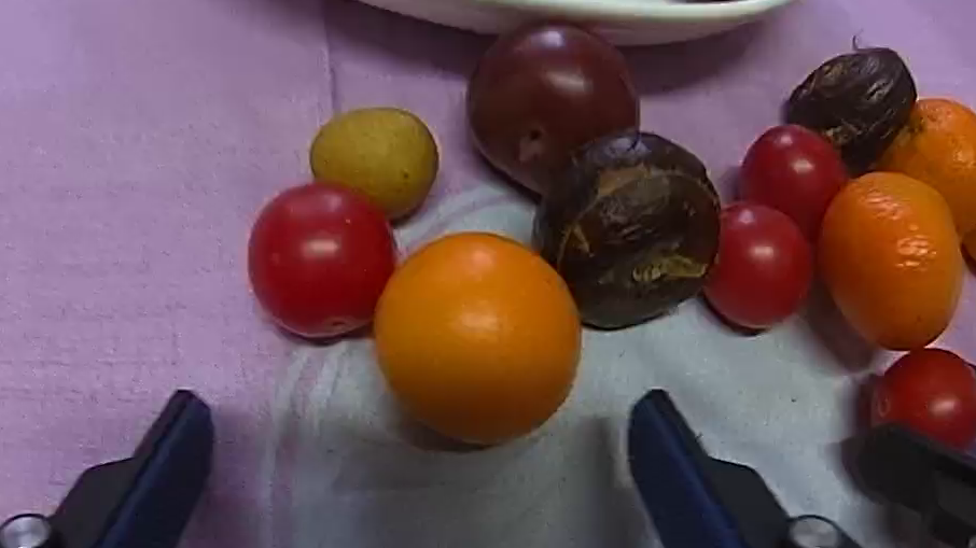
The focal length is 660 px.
Q: If this image were projected onto a thin translucent screen, which side of the orange at (478, 337) would the red tomato at (322, 254) seem to be on, left or right, to someone standing beside the projector?
A: left
Q: Packing a shelf left to right in the order shown in the photo, does the red tomato at (322, 254) go in after or before the orange at (478, 337)?
A: before
